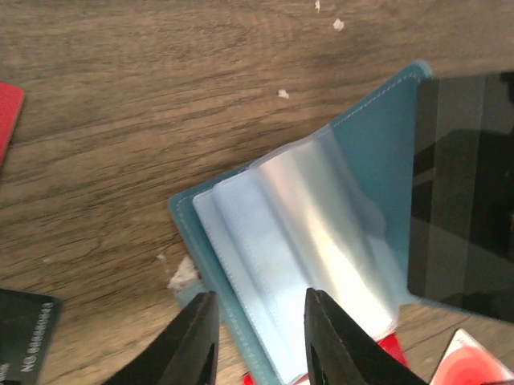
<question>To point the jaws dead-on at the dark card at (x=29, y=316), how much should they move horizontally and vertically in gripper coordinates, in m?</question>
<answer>Left: 0.098 meters and down: 0.030 meters.</answer>
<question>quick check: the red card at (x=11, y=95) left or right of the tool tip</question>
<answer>Left.</answer>
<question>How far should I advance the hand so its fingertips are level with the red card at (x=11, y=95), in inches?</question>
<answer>2.9 inches.</answer>
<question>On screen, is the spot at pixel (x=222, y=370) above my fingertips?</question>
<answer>No.</answer>
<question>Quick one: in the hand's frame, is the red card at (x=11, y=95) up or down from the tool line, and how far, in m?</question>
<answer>Up: 0.053 meters.</answer>
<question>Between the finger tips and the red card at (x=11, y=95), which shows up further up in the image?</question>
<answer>The red card at (x=11, y=95).</answer>
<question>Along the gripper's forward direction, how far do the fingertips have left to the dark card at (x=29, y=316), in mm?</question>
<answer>25 millimeters.</answer>
